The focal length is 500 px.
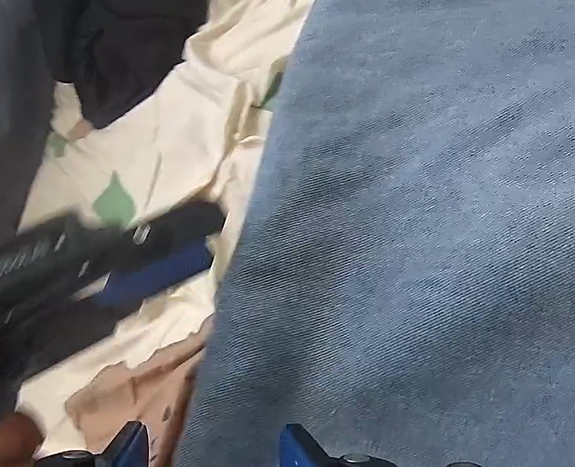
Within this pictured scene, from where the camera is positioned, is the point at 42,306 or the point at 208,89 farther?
the point at 208,89

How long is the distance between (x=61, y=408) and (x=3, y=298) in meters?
0.32

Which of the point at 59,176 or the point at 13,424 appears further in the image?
the point at 59,176

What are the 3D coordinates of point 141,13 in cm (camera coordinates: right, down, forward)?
(-14.0, -23.1, 46.3)

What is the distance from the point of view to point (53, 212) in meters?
0.53

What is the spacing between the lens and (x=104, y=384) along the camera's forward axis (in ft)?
1.25

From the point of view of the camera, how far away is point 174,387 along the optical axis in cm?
33.0

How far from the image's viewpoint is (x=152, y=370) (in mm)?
355

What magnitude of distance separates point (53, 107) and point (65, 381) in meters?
0.36

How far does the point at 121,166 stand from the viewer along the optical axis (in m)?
0.45

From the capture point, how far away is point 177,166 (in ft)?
1.34

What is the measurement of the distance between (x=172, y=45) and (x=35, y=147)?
25.7 cm

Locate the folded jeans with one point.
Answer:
(482,238)

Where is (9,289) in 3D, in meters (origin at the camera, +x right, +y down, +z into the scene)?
(-0.094, 0.016, 0.151)

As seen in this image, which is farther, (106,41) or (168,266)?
(106,41)

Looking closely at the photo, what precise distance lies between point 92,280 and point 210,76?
11.10 inches

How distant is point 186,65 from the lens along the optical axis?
1.450 feet

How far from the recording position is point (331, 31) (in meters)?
0.28
